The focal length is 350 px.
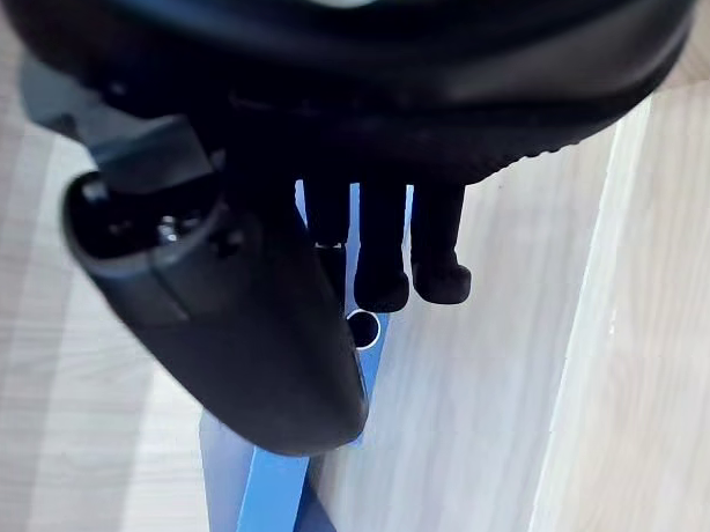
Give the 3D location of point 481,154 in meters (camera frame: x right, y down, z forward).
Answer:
(0.023, -0.020, 0.062)

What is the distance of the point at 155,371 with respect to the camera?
484mm

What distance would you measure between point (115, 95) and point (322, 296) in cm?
4.4

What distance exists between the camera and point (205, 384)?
66mm

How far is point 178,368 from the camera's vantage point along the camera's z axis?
0.063 meters

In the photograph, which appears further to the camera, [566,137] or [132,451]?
[132,451]

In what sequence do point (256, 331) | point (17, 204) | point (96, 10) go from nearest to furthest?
point (96, 10), point (256, 331), point (17, 204)

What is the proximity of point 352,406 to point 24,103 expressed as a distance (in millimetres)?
81

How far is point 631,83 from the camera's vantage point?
5.2cm

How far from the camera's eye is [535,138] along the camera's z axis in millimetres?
60

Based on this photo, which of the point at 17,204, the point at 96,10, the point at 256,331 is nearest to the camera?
the point at 96,10

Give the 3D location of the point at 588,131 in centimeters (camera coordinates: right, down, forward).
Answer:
(4.2, -2.4, 6.2)

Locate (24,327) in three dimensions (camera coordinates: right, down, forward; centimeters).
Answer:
(-39.9, 7.5, 42.7)

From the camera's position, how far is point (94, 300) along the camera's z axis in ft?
1.498

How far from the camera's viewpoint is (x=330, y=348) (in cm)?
7.2

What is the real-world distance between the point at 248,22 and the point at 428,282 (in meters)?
0.106

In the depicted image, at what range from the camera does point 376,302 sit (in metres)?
0.131

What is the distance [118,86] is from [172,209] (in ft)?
0.053

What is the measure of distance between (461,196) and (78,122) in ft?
0.358

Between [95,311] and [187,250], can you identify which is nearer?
[187,250]

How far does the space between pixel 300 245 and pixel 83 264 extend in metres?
0.031

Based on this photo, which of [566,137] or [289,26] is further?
[566,137]

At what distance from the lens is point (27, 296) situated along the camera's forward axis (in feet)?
1.401
